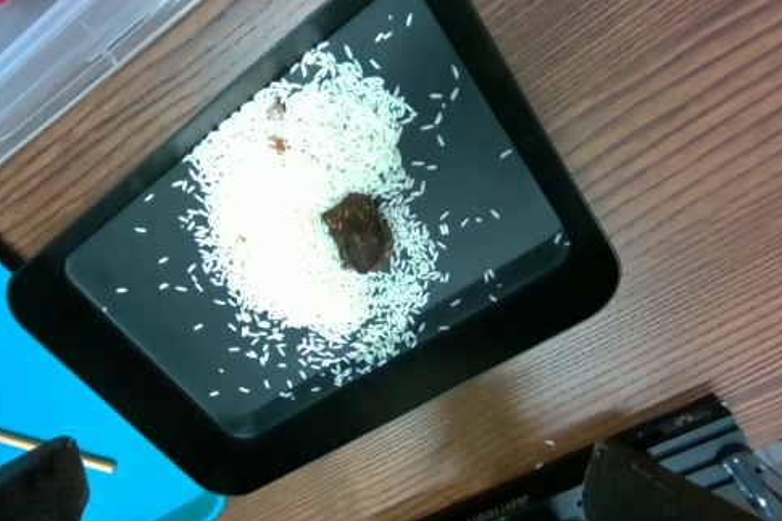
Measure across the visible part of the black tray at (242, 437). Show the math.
True size ≈ 19.8 cm
Edges: (211, 104), (392, 418)
Apparent size = sqrt((392 - 211)^2 + (418 - 104)^2) = 362 px
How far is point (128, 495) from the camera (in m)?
0.391
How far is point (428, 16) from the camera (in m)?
0.238
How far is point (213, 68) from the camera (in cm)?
25.8
